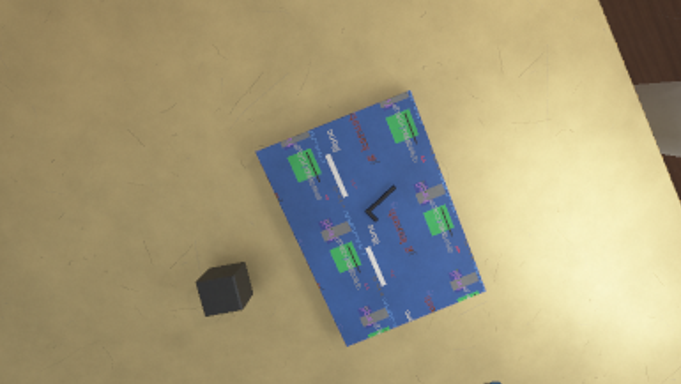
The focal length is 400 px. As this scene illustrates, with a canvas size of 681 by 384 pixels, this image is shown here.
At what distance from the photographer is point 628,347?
404mm

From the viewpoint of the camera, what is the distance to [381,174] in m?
0.366

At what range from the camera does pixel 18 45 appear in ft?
1.286

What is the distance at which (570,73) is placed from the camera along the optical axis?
1.145ft

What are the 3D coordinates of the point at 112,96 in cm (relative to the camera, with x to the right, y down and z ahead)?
(-20.0, -8.8, 39.4)

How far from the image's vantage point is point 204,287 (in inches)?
15.32

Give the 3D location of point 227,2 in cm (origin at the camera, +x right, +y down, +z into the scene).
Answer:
(-9.6, -16.9, 36.7)

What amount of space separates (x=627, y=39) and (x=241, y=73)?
67.4cm

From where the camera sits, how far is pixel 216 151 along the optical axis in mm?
397

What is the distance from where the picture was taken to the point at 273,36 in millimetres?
369

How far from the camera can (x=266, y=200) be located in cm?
40.3
